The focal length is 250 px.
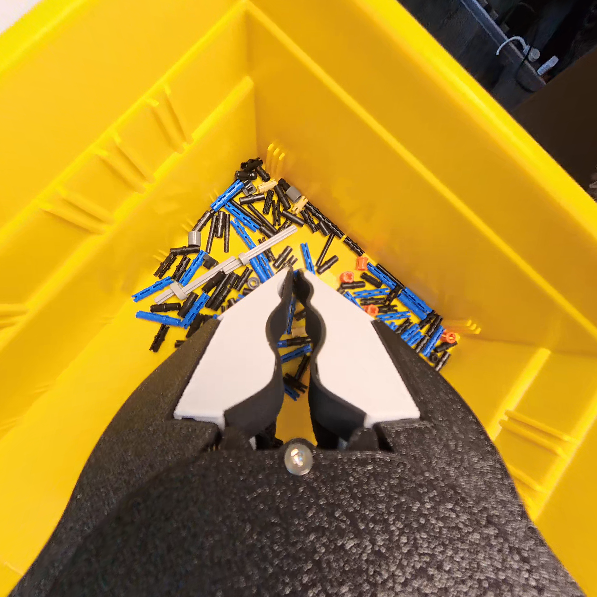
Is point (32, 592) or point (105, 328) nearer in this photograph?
point (32, 592)

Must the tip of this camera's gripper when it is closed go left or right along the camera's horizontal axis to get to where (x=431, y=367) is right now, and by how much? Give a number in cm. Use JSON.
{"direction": "right", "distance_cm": 4.1}

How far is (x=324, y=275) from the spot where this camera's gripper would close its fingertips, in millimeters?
19

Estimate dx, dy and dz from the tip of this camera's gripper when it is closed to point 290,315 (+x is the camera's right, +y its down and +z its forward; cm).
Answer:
(-0.5, 2.5, 0.5)

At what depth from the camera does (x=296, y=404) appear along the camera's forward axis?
0.16 m

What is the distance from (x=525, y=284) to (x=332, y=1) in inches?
4.75

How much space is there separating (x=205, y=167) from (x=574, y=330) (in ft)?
0.60

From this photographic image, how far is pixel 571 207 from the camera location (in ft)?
0.24

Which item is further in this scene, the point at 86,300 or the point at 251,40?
the point at 86,300

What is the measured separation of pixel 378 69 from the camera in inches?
2.99

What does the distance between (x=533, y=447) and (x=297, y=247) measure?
5.88 inches

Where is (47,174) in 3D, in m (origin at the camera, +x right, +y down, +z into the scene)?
(-0.072, -0.035, 0.072)

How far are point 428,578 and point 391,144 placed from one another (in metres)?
0.11

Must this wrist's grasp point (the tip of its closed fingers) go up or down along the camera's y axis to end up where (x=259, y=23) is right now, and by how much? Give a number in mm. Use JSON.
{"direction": "up", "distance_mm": 81}

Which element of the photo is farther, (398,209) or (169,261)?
(169,261)

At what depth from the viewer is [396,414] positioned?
0.212 ft

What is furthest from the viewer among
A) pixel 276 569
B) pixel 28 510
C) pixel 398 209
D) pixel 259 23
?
pixel 28 510

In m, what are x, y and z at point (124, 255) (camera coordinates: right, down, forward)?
(-0.081, -0.020, 0.117)

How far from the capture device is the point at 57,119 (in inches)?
2.57

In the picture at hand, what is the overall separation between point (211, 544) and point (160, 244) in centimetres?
13.1

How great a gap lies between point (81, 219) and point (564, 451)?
0.20 meters

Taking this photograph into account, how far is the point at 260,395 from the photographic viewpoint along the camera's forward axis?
6.8 centimetres

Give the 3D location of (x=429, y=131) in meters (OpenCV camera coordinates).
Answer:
(0.043, -0.054, 0.081)

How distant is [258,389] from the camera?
2.73 inches

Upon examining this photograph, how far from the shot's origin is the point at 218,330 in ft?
0.30

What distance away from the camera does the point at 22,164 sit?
0.215 ft

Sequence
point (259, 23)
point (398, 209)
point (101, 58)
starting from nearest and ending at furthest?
1. point (101, 58)
2. point (259, 23)
3. point (398, 209)
